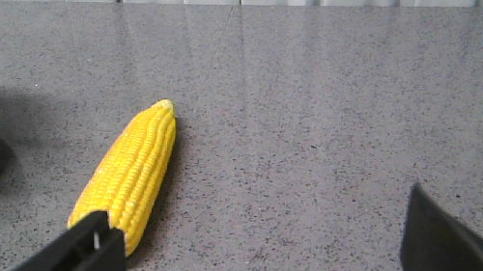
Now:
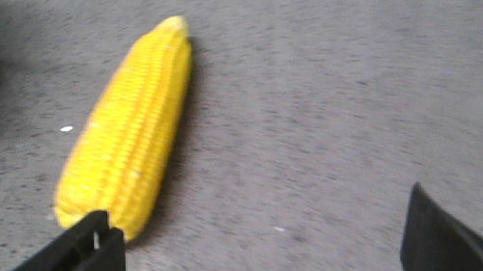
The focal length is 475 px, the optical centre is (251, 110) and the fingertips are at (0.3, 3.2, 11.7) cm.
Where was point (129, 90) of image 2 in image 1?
[128, 146]
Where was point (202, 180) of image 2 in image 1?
[183, 219]
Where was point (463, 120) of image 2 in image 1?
[390, 170]
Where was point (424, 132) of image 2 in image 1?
[360, 180]
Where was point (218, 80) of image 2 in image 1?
[198, 148]
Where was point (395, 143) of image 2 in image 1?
[337, 187]
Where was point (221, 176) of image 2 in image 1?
[198, 215]
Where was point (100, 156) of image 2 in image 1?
[105, 191]
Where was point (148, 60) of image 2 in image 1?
[144, 127]
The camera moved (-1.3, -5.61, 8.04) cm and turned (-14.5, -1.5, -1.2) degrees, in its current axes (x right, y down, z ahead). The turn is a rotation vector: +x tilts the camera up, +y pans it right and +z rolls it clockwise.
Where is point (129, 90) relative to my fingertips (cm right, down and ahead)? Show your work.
Same point in image 1: (128, 146)
Lens distortion: small
Without the rotation = (128, 146) rotated by (14.5, 1.5, 1.2) degrees = (140, 22)
Shift in y = 22 − 90 = -68 px
Pixels from centre = 22 − 110 = -88 px
Depth = (focal length × move down − pixels from centre × move ahead) ÷ shift = (475 × (-5.61) − (-88) × 8.04) ÷ (-68) = (-2664.75 − (-707.52)) ÷ (-68) = -1957.23 ÷ (-68) = 28.8 cm
Right of the camera = (x − centre x) × depth ÷ focal length = (129 − 251) × 28.8 ÷ 475 = -7.4 cm
Down from the camera = (y − centre y) × depth ÷ focal length = (90 − 110) × 28.8 ÷ 475 = -1.2 cm
Offset = (right, down, depth) − fingertips = (-7.4, -1.2, 28.8) − (0.3, 3.2, 11.7) = (-7.7, -4.4, 17.1) cm
If I closed now, would that point be between the fingertips? no
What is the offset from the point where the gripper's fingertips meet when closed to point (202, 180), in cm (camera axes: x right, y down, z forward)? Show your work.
Same point in image 1: (183, 219)
Lens distortion: small
Without the rotation = (183, 219) rotated by (14.5, 1.5, 1.2) degrees = (196, 96)
Shift in y = 96 − 180 = -84 px
Pixels from centre = 96 − 110 = -14 px
Depth = (focal length × move down − pixels from centre × move ahead) ÷ shift = (475 × (-5.61) − (-14) × 8.04) ÷ (-84) = (-2664.75 − (-112.56)) ÷ (-84) = -2552.19 ÷ (-84) = 30.4 cm
Right of the camera = (x − centre x) × depth ÷ focal length = (202 − 251) × 30.4 ÷ 475 = -3.1 cm
Down from the camera = (y − centre y) × depth ÷ focal length = (180 − 110) × 30.4 ÷ 475 = 4.5 cm
Offset = (right, down, depth) − fingertips = (-3.1, 4.5, 30.4) − (0.3, 3.2, 11.7) = (-3.4, 1.3, 18.7) cm
If I closed now, would that point be between the fingertips? no
